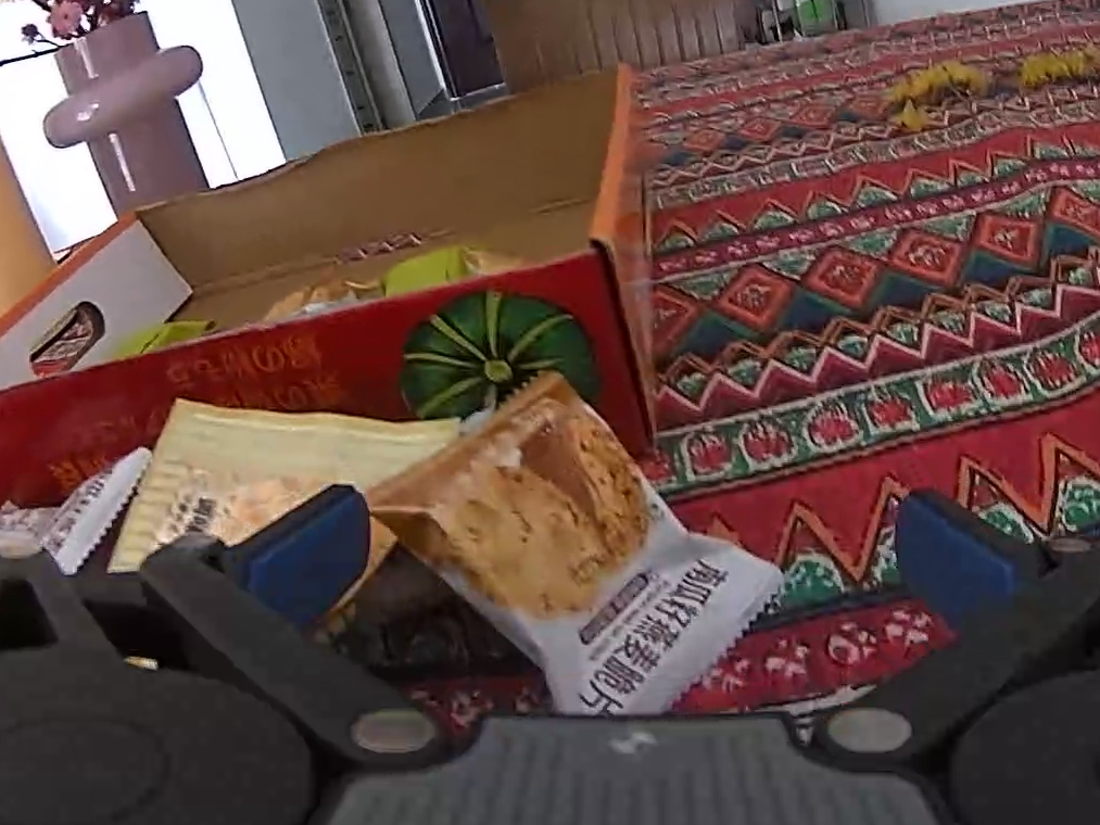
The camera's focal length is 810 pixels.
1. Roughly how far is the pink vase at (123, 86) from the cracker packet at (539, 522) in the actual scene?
approximately 55.3 cm
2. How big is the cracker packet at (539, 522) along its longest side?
approximately 7.5 cm
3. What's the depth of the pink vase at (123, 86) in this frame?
approximately 51.6 cm
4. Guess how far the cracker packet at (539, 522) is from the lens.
approximately 17.0 cm
